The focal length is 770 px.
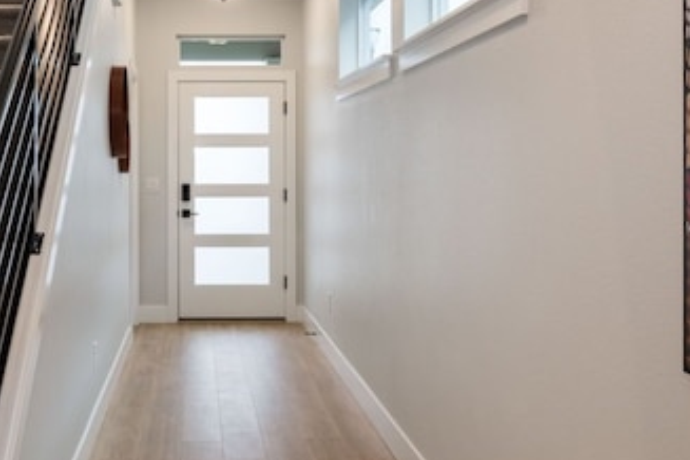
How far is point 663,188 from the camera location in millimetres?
1517

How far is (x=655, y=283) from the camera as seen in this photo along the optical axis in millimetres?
1569

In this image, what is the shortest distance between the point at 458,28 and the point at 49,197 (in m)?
1.44

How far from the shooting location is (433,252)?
9.60 feet

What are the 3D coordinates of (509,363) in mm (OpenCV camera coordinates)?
(444, 364, 2290)

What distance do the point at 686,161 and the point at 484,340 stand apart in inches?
45.5

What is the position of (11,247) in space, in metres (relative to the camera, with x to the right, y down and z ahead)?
(-0.93, 0.05, 2.03)

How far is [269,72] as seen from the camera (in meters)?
6.24

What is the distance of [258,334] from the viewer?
19.5ft

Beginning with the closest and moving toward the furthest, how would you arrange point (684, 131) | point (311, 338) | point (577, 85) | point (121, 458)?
point (684, 131) < point (577, 85) < point (121, 458) < point (311, 338)

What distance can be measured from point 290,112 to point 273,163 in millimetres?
444

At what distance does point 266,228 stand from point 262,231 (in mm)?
40

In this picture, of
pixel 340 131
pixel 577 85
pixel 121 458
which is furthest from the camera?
pixel 340 131

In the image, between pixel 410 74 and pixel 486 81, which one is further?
pixel 410 74

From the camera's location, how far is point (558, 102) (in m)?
1.92

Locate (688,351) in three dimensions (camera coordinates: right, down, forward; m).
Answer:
(0.58, 0.20, 1.46)

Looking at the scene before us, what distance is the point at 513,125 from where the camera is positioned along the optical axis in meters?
2.18

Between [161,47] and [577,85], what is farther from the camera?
[161,47]

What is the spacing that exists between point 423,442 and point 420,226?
84 cm

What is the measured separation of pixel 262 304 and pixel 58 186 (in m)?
4.11

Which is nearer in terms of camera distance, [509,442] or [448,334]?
[509,442]

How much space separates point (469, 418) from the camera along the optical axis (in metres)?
2.64

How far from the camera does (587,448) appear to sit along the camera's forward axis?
1870mm
